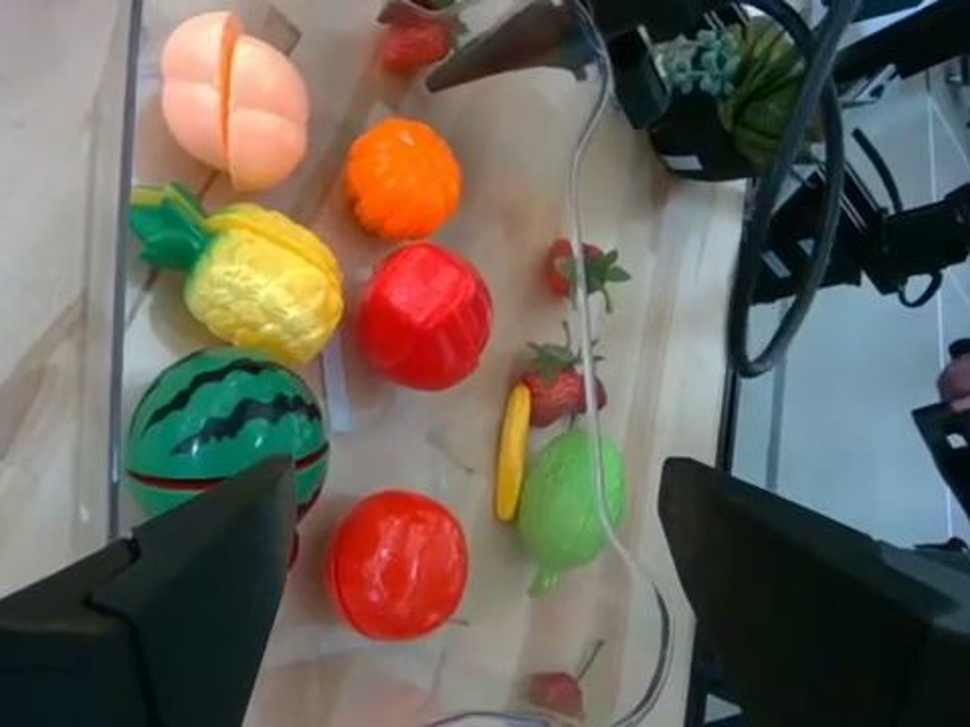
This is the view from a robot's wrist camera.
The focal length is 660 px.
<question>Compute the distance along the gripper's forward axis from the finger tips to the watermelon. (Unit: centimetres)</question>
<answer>About 7.1 centimetres along the axis.</answer>
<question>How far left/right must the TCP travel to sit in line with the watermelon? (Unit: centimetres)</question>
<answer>Should be 6.5 centimetres to the left.</answer>
